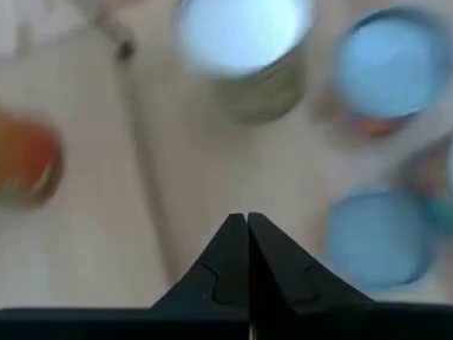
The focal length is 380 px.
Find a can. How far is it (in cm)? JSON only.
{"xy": [245, 2], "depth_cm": 19.8}
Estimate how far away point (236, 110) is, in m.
0.264
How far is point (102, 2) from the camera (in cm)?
33.2
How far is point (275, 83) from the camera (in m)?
0.214
